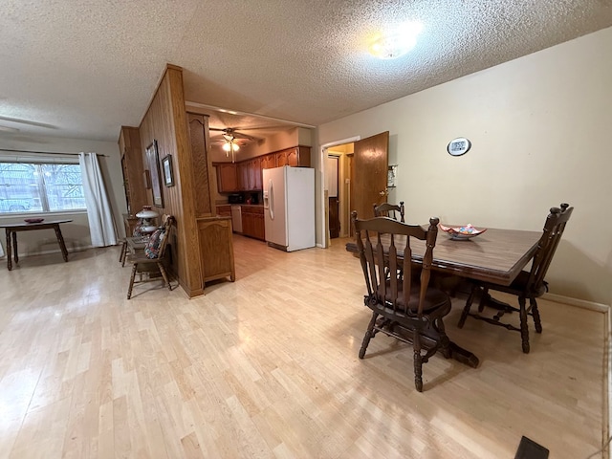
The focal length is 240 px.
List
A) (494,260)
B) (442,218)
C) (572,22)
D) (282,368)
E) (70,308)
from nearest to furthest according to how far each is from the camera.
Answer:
(494,260), (282,368), (572,22), (70,308), (442,218)

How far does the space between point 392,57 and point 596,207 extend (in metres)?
2.26

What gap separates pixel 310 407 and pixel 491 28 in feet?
10.0

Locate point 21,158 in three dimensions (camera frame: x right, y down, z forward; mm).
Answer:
(-5550, -1390, 4723)

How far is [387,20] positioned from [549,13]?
1209 millimetres

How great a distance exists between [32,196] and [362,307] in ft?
22.3

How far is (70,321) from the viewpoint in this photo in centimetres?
222

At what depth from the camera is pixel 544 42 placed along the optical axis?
7.14 ft

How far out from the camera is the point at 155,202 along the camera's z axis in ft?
13.2

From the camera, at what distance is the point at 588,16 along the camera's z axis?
1862 millimetres

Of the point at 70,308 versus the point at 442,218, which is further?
the point at 442,218

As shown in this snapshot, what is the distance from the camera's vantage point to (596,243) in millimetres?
2195

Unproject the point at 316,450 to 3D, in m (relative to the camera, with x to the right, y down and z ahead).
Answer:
(0.05, 0.98, 1.08)

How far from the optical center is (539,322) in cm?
186

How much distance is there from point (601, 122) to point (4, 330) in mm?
5472

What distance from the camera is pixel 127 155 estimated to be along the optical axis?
182 inches

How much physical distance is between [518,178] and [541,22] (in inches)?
51.7

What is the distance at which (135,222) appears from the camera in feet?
15.1

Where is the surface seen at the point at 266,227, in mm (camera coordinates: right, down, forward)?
(-858, -52, 5234)

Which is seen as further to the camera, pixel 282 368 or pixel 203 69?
pixel 203 69

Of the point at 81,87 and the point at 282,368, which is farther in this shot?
the point at 81,87

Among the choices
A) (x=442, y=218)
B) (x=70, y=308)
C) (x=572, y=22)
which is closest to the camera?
(x=572, y=22)

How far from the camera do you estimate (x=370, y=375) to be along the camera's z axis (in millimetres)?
1512
